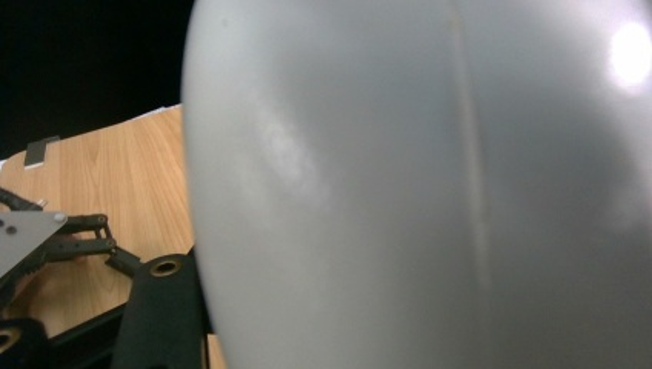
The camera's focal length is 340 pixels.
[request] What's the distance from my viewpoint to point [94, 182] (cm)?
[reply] 39.4 centimeters
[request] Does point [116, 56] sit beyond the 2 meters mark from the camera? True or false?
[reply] false
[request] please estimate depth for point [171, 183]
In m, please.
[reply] 0.392 meters
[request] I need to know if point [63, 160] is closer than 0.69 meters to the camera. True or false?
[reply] true
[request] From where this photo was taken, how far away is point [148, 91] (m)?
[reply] 1.136 meters
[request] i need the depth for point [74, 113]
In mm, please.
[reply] 1033 millimeters
